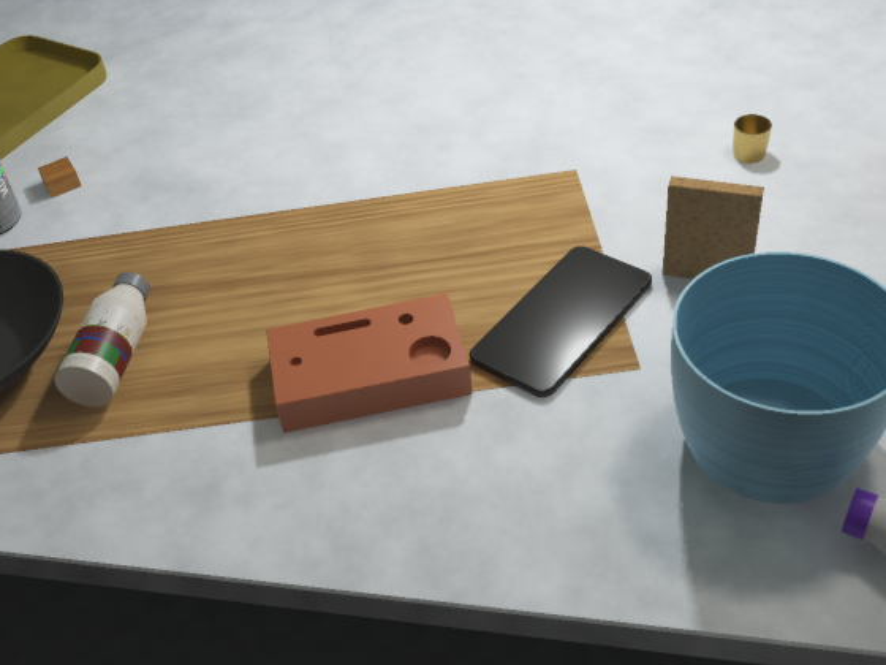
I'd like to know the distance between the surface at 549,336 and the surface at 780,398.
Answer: 17.5 centimeters
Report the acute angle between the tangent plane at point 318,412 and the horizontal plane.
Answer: 90 degrees
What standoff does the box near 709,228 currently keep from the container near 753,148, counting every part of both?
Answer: 15.0 centimeters
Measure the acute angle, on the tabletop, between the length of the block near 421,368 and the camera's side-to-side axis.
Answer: 11 degrees
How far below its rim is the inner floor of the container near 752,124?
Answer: 2.8 centimeters
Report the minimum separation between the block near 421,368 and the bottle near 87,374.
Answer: 11.1 centimeters
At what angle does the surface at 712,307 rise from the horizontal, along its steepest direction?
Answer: 86 degrees
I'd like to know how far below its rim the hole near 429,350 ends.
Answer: 1.0 centimeters
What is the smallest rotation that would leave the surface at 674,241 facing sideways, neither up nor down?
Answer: 0 degrees
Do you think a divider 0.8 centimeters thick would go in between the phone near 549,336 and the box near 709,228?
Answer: yes
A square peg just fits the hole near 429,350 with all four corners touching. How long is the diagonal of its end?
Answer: 3.2 centimeters
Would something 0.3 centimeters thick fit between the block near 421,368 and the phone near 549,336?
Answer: yes
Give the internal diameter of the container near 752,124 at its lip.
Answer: 2.9 centimeters
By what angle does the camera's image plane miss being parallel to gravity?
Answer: 45 degrees
